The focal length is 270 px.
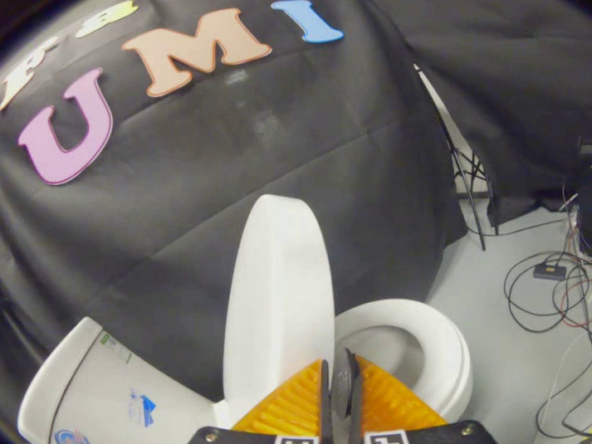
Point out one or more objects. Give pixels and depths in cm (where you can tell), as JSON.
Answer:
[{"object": "white toilet lid", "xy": [277, 290]}, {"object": "tank", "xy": [95, 398]}, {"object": "light stand leg", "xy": [471, 199], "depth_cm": 103.5}, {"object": "white seat ring", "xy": [439, 340]}]

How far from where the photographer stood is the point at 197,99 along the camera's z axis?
2.056 ft

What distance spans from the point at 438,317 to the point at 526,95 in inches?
42.65

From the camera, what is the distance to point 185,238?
652 mm

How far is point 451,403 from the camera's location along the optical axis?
0.719 ft

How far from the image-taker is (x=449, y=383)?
0.234 m

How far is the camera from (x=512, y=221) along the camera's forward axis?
1.020m

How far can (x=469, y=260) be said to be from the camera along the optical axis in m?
0.974

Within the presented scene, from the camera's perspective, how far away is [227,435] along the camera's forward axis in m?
0.058

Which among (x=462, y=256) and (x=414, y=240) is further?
(x=462, y=256)

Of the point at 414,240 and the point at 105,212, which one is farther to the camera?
the point at 414,240

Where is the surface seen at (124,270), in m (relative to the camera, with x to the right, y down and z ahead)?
(-0.457, 0.122, 0.604)

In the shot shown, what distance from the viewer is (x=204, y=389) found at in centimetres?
67.4

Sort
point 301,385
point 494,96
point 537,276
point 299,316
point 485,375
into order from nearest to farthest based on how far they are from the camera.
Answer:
point 301,385, point 299,316, point 485,375, point 537,276, point 494,96

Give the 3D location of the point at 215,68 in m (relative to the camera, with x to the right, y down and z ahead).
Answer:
(-0.240, -0.501, 0.625)

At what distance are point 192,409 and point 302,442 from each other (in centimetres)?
47.4

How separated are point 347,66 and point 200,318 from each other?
38.15 inches

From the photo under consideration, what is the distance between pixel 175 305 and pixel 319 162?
1.935 feet
